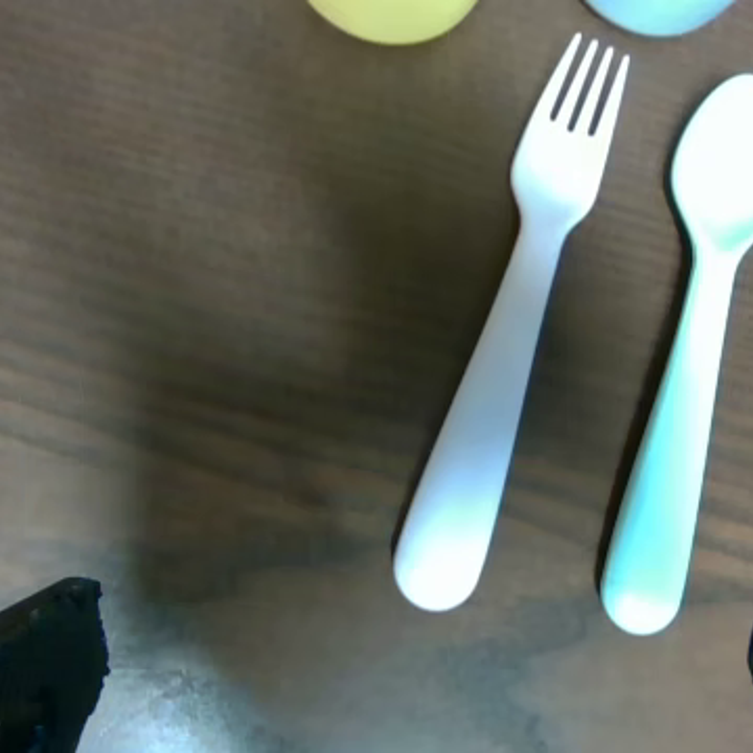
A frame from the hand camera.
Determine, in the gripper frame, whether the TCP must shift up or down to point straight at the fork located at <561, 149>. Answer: up
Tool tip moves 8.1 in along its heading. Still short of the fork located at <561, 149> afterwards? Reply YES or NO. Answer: NO
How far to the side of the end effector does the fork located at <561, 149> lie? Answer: right 1.6 in
